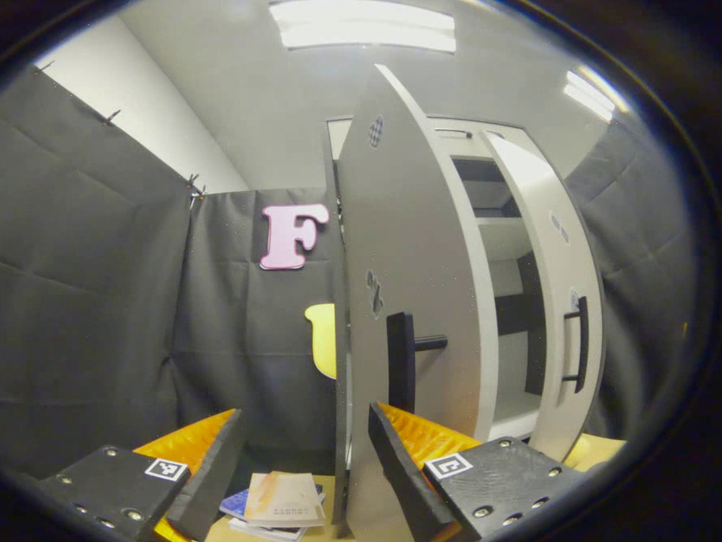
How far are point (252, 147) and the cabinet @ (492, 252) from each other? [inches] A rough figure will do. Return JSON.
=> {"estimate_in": 110}
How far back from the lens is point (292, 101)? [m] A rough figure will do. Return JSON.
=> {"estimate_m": 1.86}
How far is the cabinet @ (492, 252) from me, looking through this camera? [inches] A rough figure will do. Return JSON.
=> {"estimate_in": 22}
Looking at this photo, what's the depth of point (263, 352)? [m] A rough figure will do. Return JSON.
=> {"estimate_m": 0.88}
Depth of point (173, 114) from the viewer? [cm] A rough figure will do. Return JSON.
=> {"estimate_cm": 136}
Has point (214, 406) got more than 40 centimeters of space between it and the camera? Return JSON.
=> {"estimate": true}
